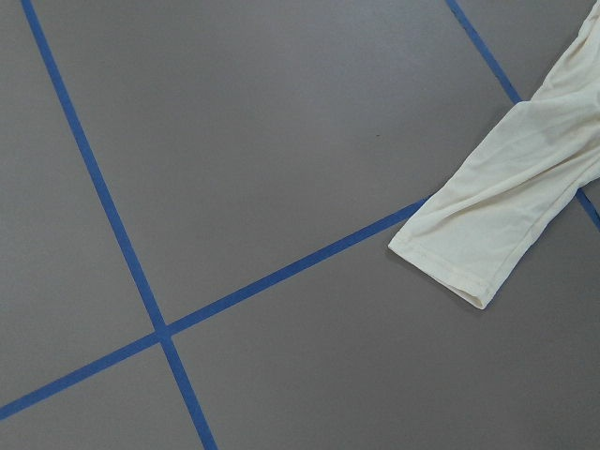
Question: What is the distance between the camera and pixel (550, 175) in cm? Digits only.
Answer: 41.0

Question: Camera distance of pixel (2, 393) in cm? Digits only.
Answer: 36.6

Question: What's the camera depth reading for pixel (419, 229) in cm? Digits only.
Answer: 39.8

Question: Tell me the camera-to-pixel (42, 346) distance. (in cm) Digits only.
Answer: 37.5

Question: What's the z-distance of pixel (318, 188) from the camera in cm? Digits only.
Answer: 41.1

